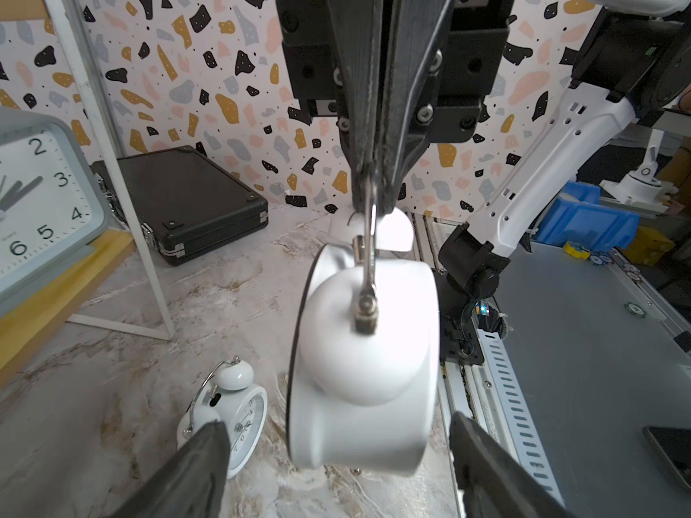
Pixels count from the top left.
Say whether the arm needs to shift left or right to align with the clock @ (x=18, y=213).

Pretty sure it's left.

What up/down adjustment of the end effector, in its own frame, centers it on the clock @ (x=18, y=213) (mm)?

You'd move 26 millimetres up.

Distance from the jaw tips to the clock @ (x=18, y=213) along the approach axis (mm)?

149 millimetres more.

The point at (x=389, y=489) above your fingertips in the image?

No.

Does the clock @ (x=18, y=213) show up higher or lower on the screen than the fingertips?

In the shot, the clock @ (x=18, y=213) appears higher than the fingertips.

